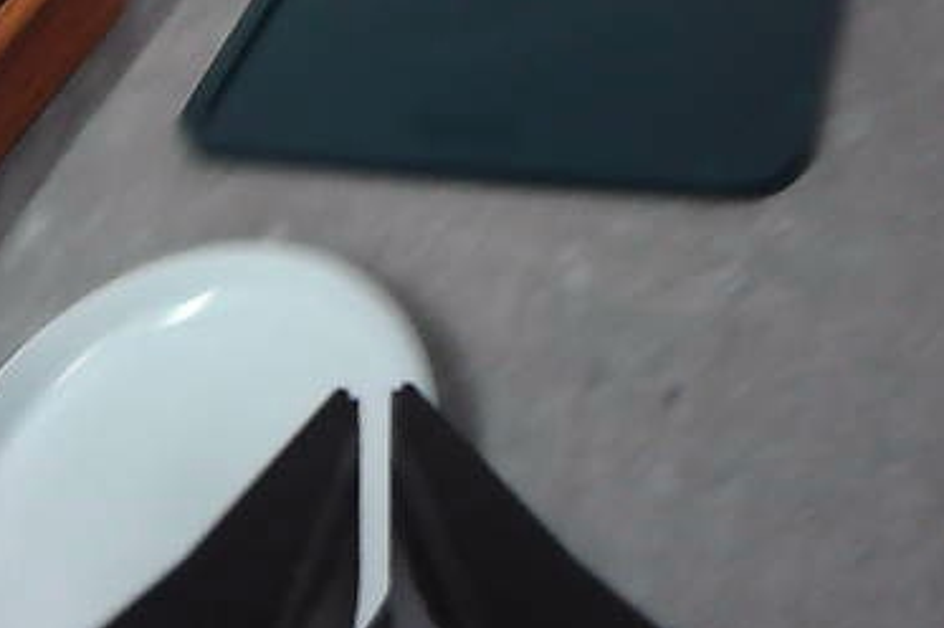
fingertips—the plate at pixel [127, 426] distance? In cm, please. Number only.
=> 30.3
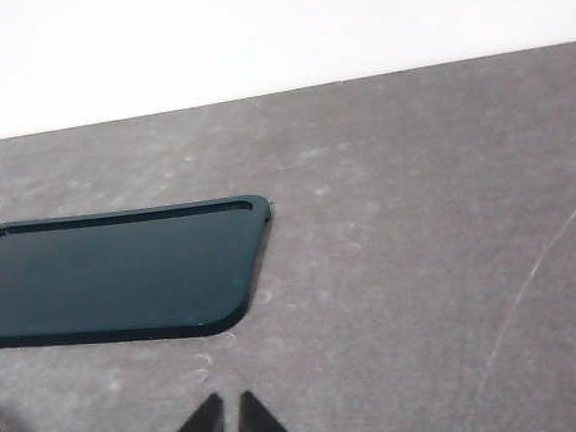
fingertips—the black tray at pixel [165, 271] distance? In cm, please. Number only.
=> 27.8
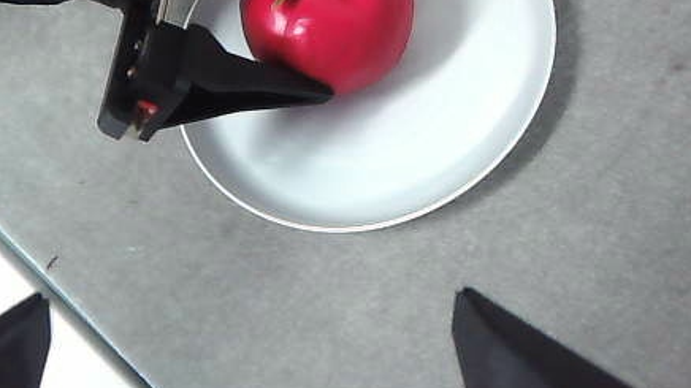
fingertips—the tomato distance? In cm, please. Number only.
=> 19.8
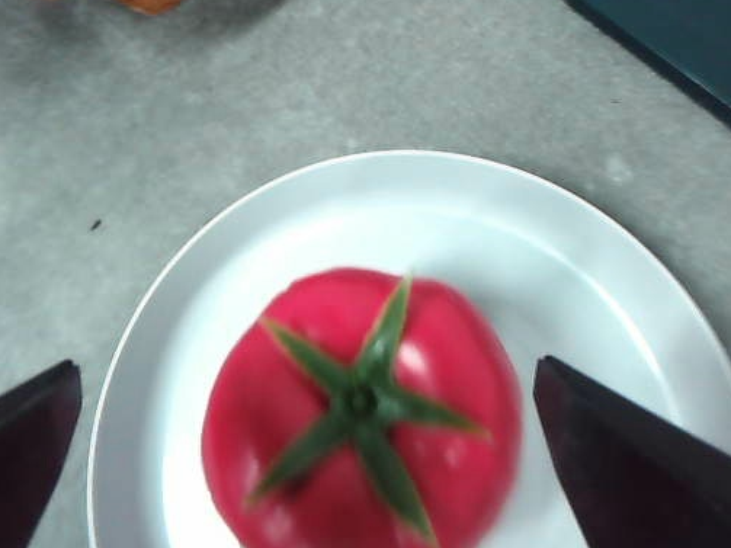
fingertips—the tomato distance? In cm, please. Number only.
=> 2.6
